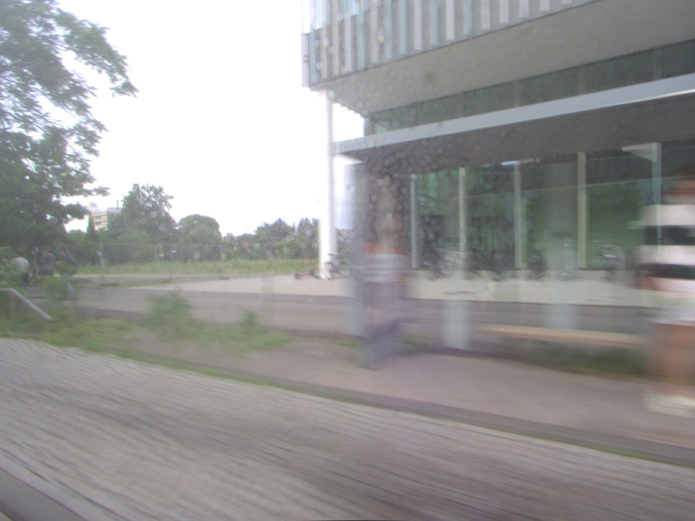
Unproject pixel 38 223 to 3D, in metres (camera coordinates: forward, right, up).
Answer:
(28.30, -20.21, 2.33)

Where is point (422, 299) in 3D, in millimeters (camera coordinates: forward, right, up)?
(11026, 1962, -978)

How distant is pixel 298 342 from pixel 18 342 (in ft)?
17.2

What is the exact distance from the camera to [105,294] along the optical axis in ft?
50.7

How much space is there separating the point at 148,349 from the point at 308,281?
426 inches

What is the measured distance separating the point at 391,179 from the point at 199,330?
4.45 m

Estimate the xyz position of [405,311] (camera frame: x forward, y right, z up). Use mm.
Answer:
(5690, 774, -662)

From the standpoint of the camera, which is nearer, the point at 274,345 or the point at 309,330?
the point at 274,345

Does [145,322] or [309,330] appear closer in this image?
[309,330]

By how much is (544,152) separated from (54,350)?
25.3ft

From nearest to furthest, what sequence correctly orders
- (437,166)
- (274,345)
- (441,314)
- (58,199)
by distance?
1. (437,166)
2. (274,345)
3. (441,314)
4. (58,199)

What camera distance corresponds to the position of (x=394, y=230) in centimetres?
537

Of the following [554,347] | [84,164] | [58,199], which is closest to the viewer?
[554,347]

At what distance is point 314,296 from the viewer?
12556mm

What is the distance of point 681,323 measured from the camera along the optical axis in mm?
3316

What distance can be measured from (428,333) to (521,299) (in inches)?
178

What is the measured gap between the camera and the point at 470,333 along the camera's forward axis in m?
6.70

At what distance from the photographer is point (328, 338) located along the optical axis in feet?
22.1

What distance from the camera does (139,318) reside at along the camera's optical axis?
9309 mm

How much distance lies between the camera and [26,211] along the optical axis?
105ft

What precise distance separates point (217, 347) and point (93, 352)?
79.8 inches

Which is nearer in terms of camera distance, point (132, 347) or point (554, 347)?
point (554, 347)

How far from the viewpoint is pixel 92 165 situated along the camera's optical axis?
22.4m
